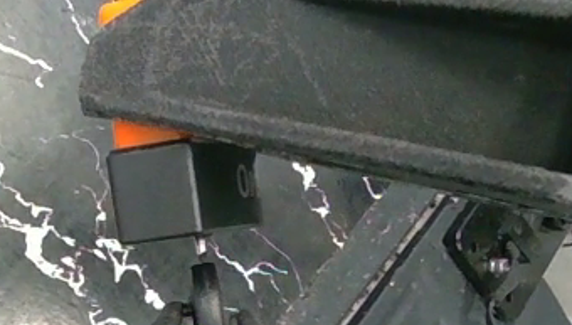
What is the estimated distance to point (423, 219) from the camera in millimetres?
422

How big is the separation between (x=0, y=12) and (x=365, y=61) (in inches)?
9.16

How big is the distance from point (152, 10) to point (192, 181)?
0.089 feet

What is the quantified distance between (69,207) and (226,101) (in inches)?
8.03

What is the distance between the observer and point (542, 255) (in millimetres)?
469

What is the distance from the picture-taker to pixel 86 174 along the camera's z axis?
0.304 m

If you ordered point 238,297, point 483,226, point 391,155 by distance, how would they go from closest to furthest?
point 391,155, point 238,297, point 483,226

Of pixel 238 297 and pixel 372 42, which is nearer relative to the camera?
pixel 372 42

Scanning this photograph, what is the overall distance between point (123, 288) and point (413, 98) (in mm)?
224

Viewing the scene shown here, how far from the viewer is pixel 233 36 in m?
0.112

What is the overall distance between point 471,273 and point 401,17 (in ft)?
1.137

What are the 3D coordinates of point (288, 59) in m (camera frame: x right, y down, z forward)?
(0.000, -0.015, 0.110)

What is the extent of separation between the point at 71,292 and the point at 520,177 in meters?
0.235

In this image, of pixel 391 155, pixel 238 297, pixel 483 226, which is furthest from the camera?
pixel 483 226

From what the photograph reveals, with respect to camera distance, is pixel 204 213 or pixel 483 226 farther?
pixel 483 226

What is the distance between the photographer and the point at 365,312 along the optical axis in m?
0.385

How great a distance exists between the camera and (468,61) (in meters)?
0.106

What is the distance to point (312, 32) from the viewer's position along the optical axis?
0.361 feet

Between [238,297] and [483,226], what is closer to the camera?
[238,297]

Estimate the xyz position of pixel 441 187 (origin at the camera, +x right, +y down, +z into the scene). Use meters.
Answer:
(0.021, 0.004, 0.102)

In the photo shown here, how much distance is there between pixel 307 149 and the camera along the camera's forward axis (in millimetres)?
106

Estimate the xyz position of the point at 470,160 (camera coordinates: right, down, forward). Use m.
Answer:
(0.023, 0.000, 0.096)

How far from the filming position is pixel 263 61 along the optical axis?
11.1cm
